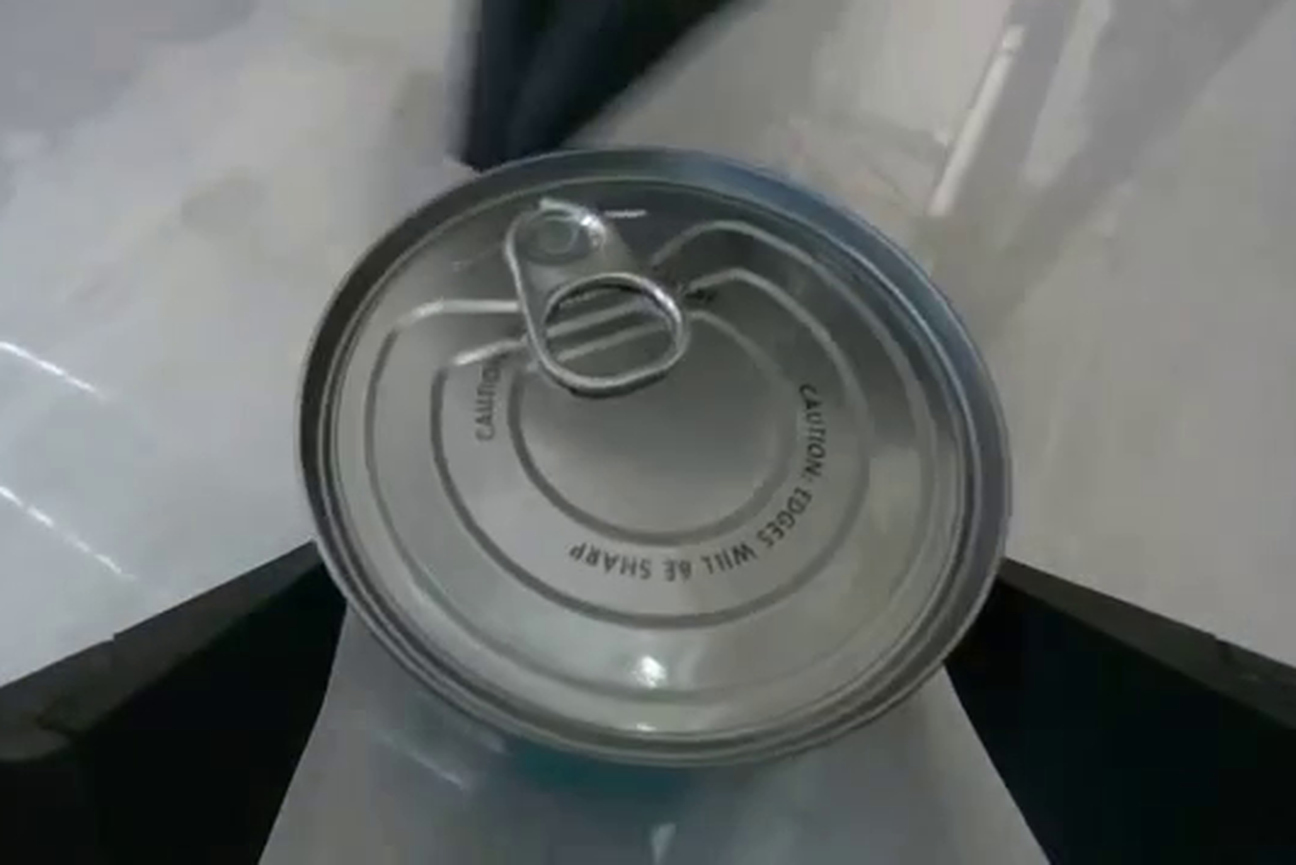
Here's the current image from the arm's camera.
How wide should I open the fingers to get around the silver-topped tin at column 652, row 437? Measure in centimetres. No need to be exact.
8
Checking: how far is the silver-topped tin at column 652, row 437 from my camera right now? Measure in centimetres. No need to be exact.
10
